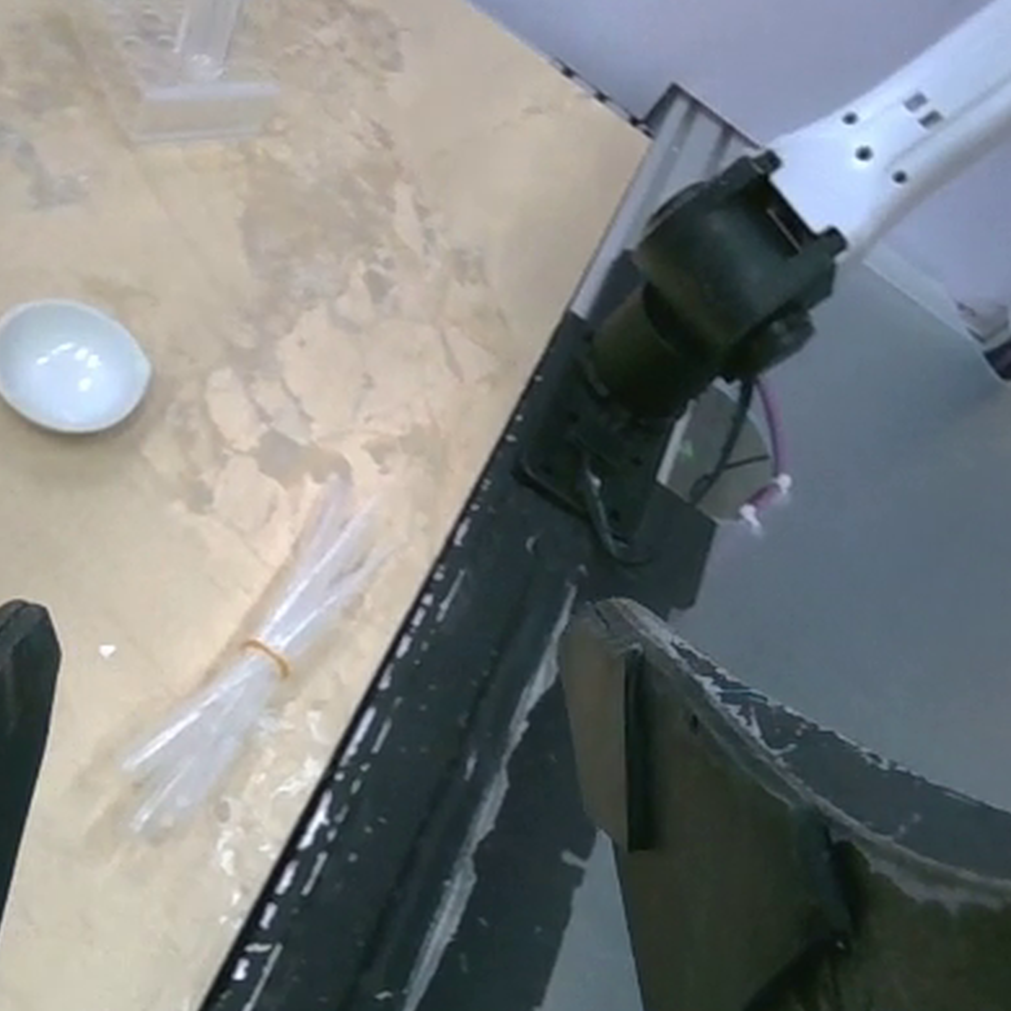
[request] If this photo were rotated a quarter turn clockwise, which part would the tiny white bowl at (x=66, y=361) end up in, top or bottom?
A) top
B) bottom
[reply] A
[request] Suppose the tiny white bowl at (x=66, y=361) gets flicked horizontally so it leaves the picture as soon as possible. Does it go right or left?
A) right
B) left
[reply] B
